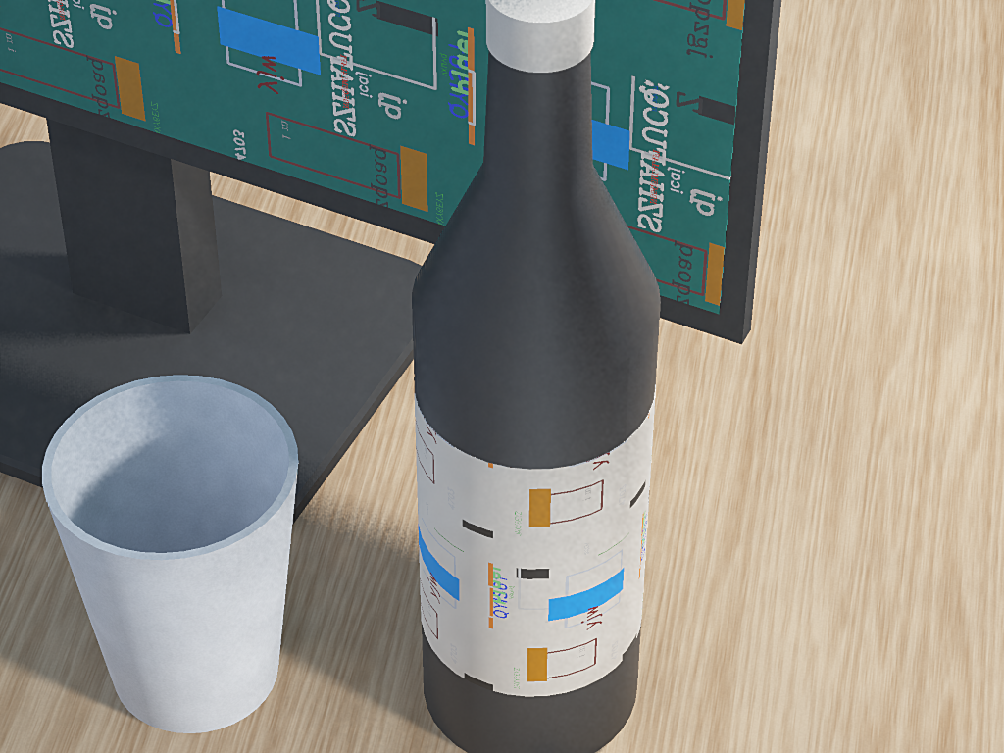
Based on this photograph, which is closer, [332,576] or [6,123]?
[332,576]

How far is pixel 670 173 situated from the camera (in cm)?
86.0

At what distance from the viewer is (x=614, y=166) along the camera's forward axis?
2.851 feet

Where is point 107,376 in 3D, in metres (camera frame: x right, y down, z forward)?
(-0.154, 0.000, 1.028)

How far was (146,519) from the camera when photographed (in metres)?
0.923

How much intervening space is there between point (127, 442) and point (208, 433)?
28mm

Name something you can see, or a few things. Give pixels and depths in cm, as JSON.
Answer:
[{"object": "cup", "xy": [178, 496], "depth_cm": 92.1}]

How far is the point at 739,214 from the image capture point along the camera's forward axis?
85.9 cm

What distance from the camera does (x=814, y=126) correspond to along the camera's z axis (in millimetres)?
1155

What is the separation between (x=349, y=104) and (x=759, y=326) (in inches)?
9.22

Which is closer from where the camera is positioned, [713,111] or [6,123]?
[713,111]

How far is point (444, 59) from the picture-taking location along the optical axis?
872mm

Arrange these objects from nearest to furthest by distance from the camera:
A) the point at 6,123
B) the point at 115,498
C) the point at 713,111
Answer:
the point at 713,111
the point at 115,498
the point at 6,123

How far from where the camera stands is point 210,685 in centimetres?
89.4

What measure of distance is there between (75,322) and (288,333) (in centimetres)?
8.6

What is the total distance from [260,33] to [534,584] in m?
0.217

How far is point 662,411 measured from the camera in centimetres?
102.9

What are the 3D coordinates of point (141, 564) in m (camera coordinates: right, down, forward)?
(-0.115, 0.060, 0.836)
